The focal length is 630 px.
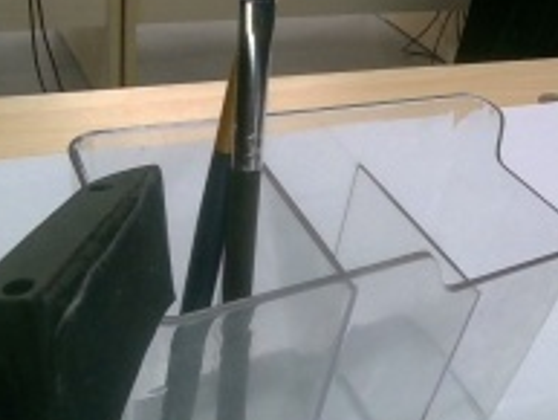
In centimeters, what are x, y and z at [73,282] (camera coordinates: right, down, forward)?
(-2.2, 0.8, 7.1)

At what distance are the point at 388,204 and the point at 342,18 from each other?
6.676 ft

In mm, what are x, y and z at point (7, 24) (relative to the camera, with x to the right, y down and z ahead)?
(-559, -386, 1331)

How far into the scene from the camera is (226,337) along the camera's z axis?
0.119 m

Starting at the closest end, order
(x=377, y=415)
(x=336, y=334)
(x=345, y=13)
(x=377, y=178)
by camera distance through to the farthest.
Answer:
1. (x=336, y=334)
2. (x=377, y=415)
3. (x=377, y=178)
4. (x=345, y=13)

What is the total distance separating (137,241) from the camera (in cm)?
8.9

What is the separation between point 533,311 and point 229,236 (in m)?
0.092

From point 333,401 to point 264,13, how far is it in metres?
0.095

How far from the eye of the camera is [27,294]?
6.6cm

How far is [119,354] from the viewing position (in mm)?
85

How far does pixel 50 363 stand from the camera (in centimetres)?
6.7

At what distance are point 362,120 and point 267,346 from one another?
0.084 m

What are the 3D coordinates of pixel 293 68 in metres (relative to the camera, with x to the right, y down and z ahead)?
(0.046, -0.424, 1.854)

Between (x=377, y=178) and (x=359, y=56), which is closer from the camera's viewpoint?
(x=377, y=178)

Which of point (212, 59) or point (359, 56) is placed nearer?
point (212, 59)

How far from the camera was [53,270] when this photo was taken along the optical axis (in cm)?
7.0

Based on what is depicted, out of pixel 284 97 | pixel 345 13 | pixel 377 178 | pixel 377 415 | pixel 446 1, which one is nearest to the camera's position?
pixel 377 415

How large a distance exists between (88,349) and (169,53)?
72.05 inches

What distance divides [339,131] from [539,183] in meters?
0.220

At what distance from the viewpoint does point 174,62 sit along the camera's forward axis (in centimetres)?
178.3

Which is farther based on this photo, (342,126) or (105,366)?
(342,126)

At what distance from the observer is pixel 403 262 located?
130mm

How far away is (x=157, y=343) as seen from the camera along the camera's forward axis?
0.320 ft
